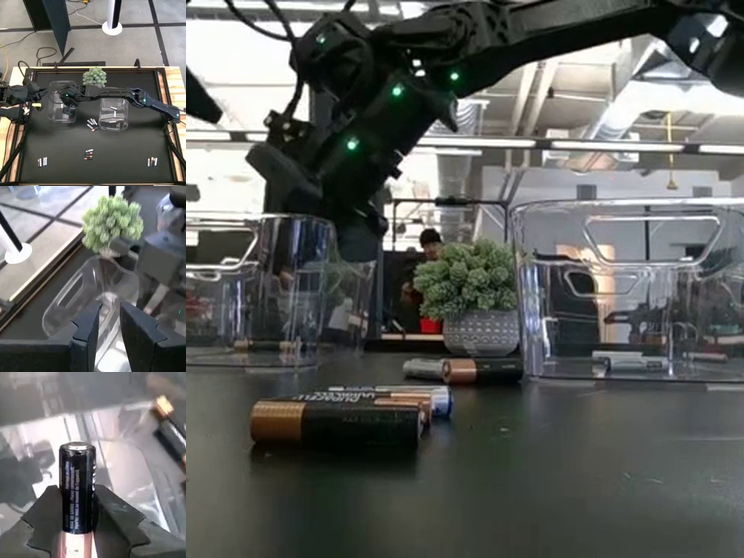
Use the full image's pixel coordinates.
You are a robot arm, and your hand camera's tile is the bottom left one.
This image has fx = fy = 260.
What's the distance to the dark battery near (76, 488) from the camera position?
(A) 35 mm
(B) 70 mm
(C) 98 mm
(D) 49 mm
(C)
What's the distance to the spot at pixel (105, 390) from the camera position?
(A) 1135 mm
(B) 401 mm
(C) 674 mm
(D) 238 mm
(D)
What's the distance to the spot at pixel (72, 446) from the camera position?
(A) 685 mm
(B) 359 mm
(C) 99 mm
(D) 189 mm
(C)
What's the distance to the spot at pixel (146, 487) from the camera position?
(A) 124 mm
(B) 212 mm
(B)
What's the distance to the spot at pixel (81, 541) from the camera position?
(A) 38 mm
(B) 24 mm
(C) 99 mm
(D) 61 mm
(C)
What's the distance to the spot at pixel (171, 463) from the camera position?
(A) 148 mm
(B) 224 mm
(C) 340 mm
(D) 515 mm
(B)
